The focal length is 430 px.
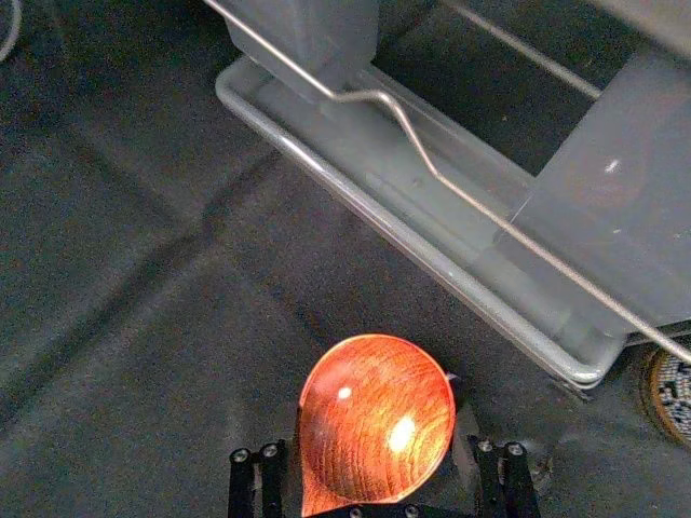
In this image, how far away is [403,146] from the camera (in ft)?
0.712

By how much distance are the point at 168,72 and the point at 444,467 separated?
0.254 m

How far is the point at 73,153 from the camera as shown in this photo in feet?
0.761

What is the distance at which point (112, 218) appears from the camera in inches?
8.70

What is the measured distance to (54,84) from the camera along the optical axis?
0.802 ft

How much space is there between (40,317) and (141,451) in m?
0.085

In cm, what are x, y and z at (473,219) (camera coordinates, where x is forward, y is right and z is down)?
(20.3, 6.2, -1.9)

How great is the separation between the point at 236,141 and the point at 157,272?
0.266 ft

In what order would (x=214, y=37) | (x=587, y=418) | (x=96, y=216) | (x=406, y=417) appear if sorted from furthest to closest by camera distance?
(x=214, y=37), (x=96, y=216), (x=587, y=418), (x=406, y=417)

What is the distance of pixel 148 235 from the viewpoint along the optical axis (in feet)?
0.714

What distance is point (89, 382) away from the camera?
0.200 meters

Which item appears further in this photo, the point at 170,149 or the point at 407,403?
the point at 170,149

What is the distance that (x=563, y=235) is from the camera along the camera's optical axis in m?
0.130

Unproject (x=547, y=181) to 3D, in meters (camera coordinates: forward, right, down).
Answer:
(0.118, 0.057, -0.022)

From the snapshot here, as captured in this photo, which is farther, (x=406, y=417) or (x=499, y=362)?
(x=499, y=362)

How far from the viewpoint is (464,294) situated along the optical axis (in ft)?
0.633

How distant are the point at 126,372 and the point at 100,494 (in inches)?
2.07

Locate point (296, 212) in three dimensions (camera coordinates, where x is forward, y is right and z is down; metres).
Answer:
(0.219, -0.025, -0.025)

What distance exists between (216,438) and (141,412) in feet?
0.123

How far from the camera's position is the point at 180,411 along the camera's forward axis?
19.5 cm

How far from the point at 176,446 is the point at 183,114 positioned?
17.2cm

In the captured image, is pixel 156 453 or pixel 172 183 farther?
pixel 172 183

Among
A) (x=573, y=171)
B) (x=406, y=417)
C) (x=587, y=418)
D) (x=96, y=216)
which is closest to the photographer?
(x=573, y=171)
